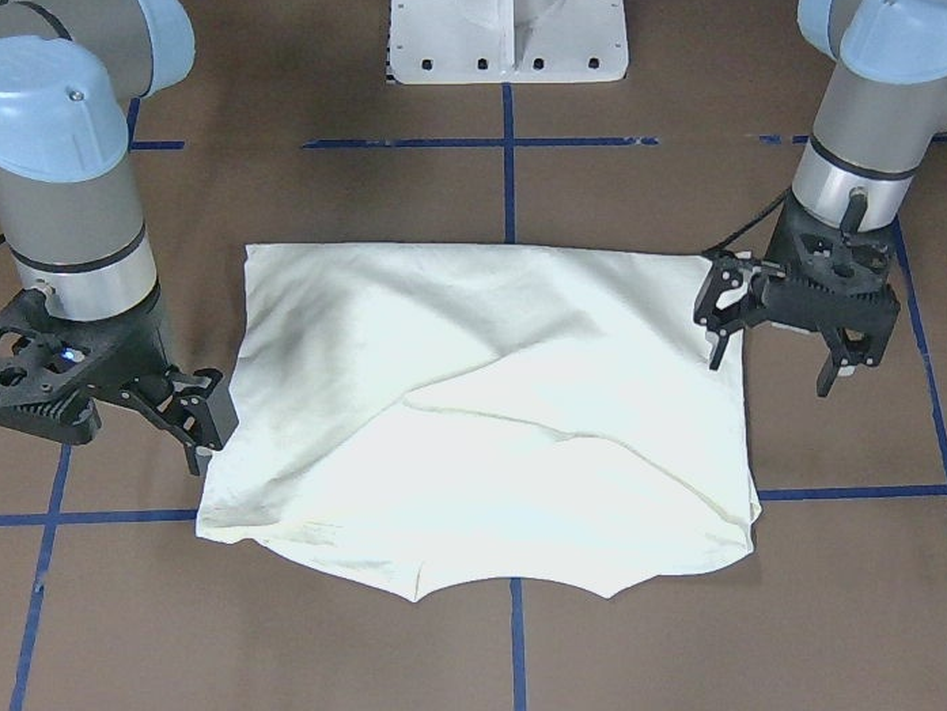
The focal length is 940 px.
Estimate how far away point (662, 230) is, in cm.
96.4
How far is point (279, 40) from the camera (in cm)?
104.2
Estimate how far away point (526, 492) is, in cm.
83.4
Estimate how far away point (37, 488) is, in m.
0.82
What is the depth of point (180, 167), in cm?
96.5
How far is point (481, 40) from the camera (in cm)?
103.9
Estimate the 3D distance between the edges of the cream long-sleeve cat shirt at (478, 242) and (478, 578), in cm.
32.4
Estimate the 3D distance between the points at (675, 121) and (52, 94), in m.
0.68
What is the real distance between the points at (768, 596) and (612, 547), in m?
0.14
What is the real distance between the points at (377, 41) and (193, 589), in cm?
61.7
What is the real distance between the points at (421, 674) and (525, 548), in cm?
13.3
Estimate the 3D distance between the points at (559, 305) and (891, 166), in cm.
37.7
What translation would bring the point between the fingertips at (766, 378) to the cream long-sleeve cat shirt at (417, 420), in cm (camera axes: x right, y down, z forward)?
-29.9, 3.7, 5.2
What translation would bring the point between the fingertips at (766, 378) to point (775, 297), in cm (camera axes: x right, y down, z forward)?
-0.7, -6.2, -6.7
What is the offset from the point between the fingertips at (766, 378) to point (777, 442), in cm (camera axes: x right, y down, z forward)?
2.9, 5.9, 9.4
